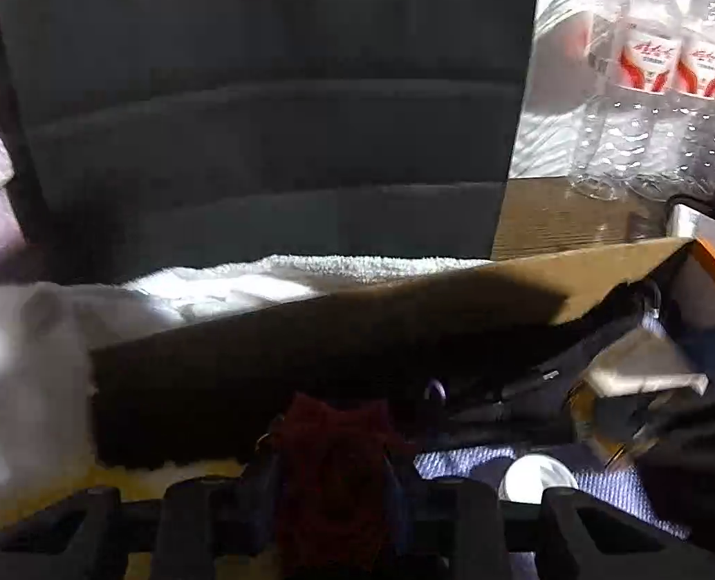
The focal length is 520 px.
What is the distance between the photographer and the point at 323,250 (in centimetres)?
29.6

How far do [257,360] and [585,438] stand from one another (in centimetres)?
12.5

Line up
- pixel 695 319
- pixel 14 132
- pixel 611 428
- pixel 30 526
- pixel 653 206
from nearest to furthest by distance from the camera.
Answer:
pixel 30 526, pixel 611 428, pixel 695 319, pixel 14 132, pixel 653 206

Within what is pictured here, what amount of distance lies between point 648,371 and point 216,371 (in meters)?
0.161

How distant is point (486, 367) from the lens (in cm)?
19.6

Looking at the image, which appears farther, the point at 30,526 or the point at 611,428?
the point at 611,428

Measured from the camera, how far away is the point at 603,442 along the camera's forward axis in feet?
0.554

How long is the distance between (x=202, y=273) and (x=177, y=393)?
0.106m

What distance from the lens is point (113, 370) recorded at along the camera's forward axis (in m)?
0.166

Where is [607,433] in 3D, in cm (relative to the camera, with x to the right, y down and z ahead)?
(9.2, 5.1, 16.8)

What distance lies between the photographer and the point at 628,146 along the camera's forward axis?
16.34 inches

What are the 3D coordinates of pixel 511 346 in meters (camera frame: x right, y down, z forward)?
(0.062, 0.022, 0.201)

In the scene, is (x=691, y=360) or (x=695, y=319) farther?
(x=695, y=319)

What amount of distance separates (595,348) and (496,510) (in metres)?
0.129

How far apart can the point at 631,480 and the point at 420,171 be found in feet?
0.611

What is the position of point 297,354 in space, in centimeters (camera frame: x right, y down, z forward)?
(-2.1, 2.3, 18.3)

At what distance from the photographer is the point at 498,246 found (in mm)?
350

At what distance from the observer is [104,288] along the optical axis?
9.85 inches

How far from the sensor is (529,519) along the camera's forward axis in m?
0.086

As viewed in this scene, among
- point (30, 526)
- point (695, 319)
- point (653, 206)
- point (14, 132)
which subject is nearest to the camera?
point (30, 526)

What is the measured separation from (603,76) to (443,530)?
374 mm

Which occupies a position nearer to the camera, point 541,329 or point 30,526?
point 30,526

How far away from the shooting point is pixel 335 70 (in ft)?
0.758
